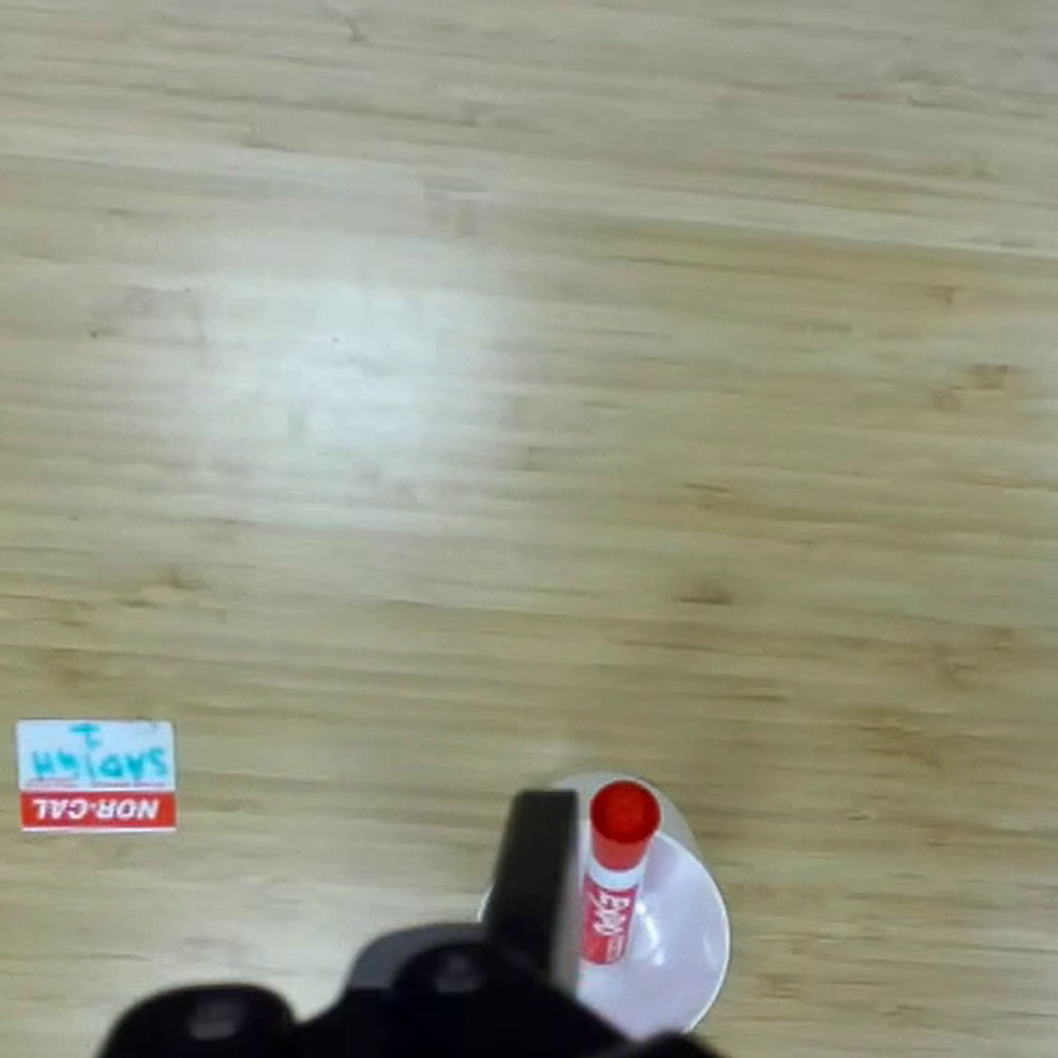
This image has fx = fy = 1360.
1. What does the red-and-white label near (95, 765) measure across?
About 0.050 metres
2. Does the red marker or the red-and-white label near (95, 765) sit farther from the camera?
The red-and-white label
